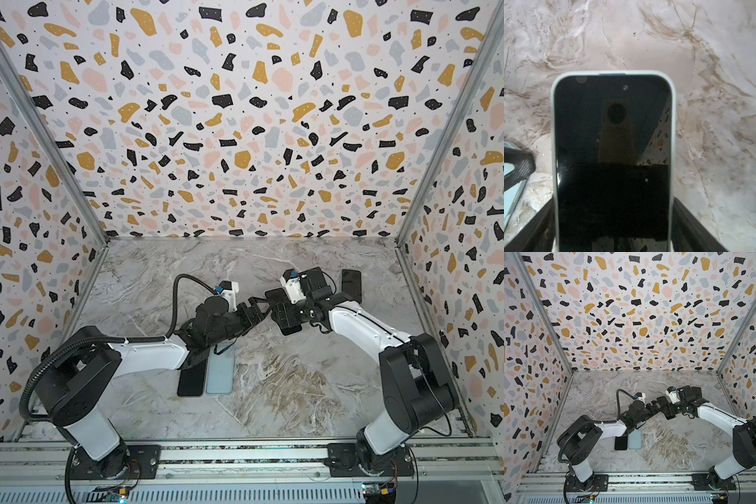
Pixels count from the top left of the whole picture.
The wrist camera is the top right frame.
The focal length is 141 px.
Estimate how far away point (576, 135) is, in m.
0.086
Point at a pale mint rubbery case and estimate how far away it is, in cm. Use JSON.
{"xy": [672, 130], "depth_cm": 8.1}
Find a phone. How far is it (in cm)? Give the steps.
Position in the image: (612, 141)
Edge pixels: (552, 161), (673, 160)
Size in pixels = sqrt((673 - 552)^2 + (161 - 160)^2) = 121 px
True size ≈ 7.2 cm
Distance from the camera = focal length * true size / size in pixels = 141 * 7.2 / 121 = 8.4 cm
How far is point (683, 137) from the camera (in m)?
0.174
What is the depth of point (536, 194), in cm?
21.8
